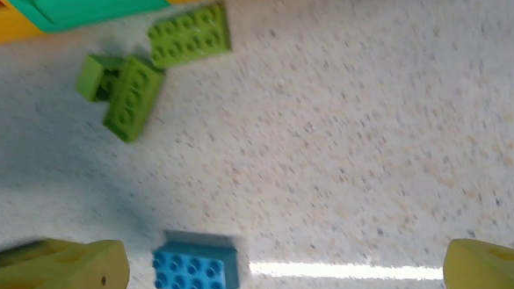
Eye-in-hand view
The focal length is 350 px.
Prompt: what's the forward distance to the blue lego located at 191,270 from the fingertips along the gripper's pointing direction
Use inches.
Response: Around 4.3in to go.

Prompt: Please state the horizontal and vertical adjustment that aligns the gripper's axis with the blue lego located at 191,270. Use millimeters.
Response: You'd move 66mm left and 129mm down.

